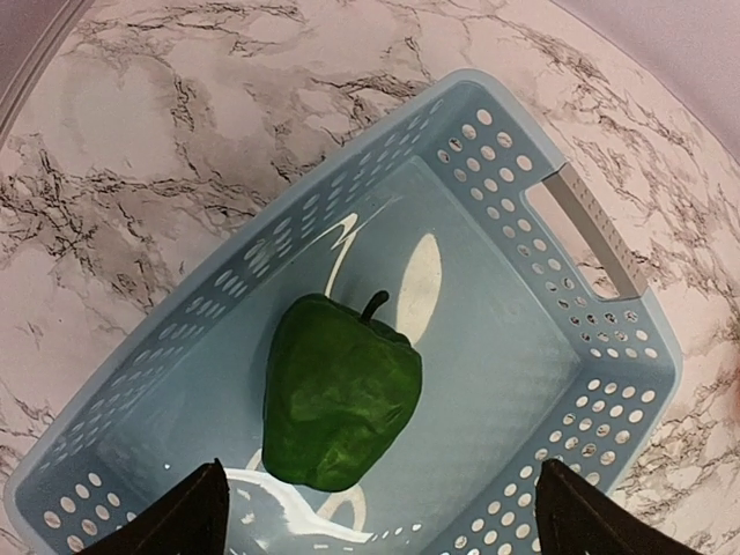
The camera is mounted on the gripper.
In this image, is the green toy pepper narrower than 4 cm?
no

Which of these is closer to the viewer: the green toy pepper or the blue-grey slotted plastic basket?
green toy pepper

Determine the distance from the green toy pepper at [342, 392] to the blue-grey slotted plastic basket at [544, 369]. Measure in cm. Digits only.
15.9

